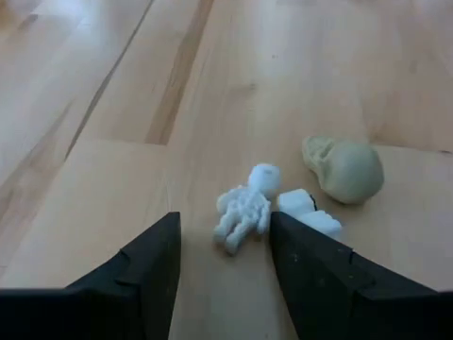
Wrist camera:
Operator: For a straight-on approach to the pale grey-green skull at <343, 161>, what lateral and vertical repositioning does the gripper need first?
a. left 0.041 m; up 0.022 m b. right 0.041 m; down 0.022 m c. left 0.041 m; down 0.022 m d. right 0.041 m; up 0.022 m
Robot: d
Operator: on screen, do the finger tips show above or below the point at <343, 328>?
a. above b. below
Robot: a
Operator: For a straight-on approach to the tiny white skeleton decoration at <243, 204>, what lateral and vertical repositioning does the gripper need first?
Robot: right 0.006 m; up 0.007 m
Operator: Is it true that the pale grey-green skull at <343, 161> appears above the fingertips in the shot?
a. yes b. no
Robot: a
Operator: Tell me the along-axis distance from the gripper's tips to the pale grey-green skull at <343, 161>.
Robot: 0.006 m
